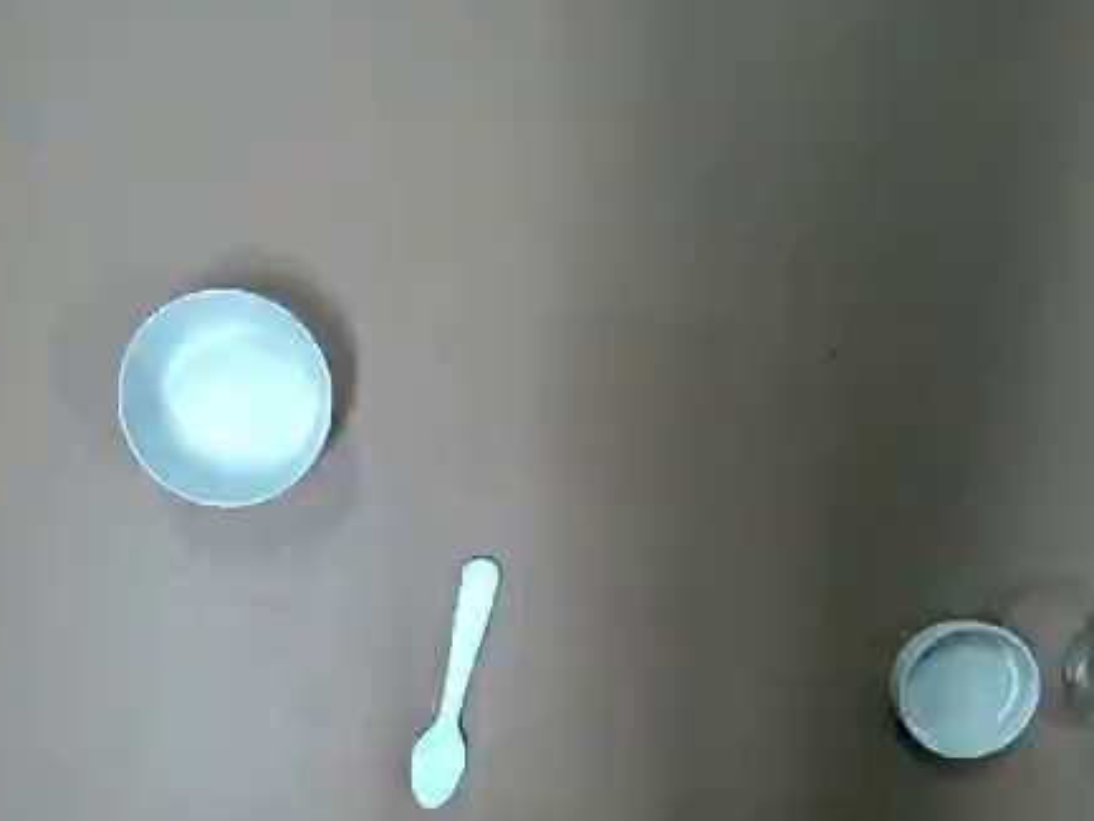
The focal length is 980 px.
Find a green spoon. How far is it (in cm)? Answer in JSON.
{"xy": [458, 678], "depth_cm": 60.9}
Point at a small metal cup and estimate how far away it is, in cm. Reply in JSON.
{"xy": [963, 690], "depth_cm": 59.7}
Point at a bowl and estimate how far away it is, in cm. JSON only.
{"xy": [226, 395], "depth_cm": 58.0}
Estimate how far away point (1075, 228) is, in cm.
56.1
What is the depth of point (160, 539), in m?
0.602
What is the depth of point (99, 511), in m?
0.599
